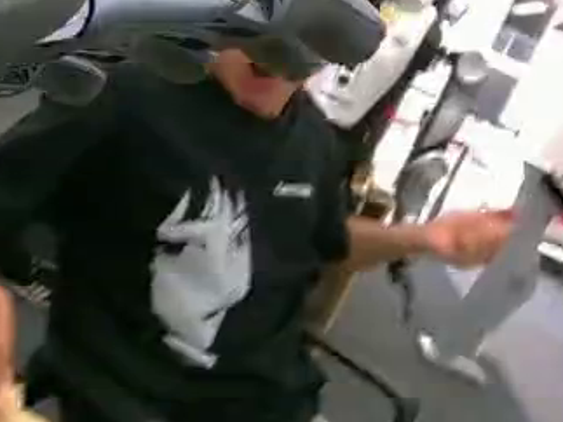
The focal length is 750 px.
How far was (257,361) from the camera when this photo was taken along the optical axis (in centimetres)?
85.2

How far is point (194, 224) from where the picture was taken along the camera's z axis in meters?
0.773

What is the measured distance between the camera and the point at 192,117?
761 mm

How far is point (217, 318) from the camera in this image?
2.648 feet

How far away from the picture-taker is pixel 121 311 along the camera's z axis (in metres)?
0.792

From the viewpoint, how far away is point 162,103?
75.1 centimetres

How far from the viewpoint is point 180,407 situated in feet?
2.679
